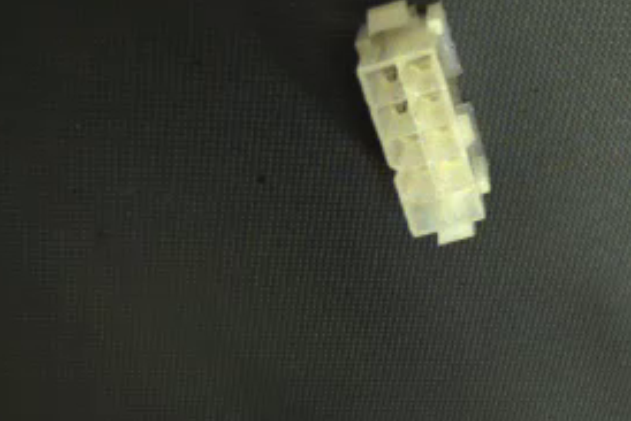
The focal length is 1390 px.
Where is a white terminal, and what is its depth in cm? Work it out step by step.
Pixel: (404, 44)
Endpoints: (389, 3), (458, 237)
Size in the image = sqrt((458 - 389)**2 + (237 - 3)**2) = 244 px
Actual size ~ 2.7 cm
Distance from the camera = focal length * actual size / size in the image = 1390 * 2.7 / 244 = 15.4 cm
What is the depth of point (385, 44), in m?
0.149
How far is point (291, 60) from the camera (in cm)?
16.1
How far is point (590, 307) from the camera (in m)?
0.179
